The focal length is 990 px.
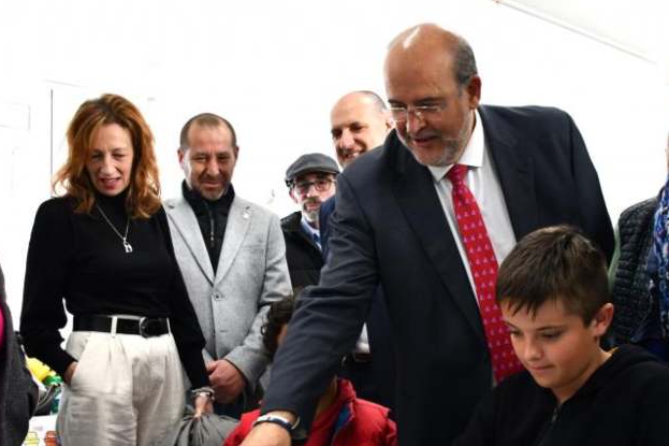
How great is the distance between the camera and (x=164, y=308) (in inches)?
115

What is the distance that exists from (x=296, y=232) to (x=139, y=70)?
117cm

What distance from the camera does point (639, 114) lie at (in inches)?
318

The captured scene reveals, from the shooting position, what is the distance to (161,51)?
14.5 ft

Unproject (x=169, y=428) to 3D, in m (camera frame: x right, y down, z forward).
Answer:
(-0.48, 0.59, 2.85)

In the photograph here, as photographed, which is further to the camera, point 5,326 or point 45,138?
point 45,138

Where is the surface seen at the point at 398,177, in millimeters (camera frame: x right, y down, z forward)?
(136, -93, 2086)

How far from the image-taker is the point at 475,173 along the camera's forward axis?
2073 millimetres

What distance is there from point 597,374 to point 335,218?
0.73 meters

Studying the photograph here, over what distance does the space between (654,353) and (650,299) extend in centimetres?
12

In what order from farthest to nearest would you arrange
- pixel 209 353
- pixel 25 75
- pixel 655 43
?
pixel 655 43 → pixel 25 75 → pixel 209 353

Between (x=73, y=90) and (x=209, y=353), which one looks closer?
(x=209, y=353)

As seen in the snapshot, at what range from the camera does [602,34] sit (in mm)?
7559

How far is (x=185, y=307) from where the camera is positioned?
2.97 m

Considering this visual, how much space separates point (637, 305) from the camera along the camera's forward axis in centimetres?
218

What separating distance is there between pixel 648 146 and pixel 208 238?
18.7 ft

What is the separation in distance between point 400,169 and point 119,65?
2.46m

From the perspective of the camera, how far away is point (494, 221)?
205 cm

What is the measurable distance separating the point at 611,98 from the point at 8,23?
16.9ft

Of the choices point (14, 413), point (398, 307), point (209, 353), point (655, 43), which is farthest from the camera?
point (655, 43)

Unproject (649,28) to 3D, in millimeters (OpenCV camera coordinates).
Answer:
(2368, -1457, 7503)

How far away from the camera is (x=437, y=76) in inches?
76.2

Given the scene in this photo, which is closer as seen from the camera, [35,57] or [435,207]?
[435,207]
